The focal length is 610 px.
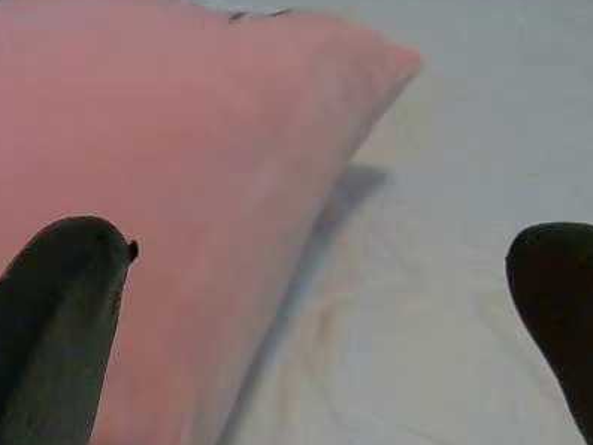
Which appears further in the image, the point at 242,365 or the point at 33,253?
the point at 242,365

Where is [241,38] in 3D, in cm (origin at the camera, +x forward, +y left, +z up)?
(27.7, 2.6, 8.5)

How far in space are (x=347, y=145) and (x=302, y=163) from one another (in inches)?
1.93

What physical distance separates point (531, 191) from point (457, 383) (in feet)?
0.64

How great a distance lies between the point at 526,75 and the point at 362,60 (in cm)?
34.6

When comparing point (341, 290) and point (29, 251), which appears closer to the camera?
point (29, 251)

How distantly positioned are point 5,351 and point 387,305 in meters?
0.29

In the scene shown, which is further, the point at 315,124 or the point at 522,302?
the point at 315,124

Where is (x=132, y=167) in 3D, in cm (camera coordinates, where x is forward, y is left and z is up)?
(20.5, 5.6, 1.8)

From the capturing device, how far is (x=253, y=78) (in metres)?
0.26

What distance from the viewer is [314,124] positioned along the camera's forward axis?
281 millimetres

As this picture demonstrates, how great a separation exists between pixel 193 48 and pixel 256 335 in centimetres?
12.5

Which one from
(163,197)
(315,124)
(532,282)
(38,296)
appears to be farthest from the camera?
(315,124)

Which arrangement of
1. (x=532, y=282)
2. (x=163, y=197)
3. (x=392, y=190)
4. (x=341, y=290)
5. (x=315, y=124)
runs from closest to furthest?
1. (x=532, y=282)
2. (x=163, y=197)
3. (x=315, y=124)
4. (x=341, y=290)
5. (x=392, y=190)

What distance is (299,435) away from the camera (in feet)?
0.89

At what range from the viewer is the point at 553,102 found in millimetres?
565

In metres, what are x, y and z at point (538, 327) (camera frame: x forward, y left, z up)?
(0.099, -0.038, -0.017)

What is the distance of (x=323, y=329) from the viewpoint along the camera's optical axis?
1.047ft

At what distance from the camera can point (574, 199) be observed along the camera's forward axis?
442 millimetres

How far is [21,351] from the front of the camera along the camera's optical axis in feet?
0.21

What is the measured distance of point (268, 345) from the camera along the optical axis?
0.31 metres

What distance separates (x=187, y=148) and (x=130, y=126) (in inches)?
0.86

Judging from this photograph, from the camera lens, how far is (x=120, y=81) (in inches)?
9.17
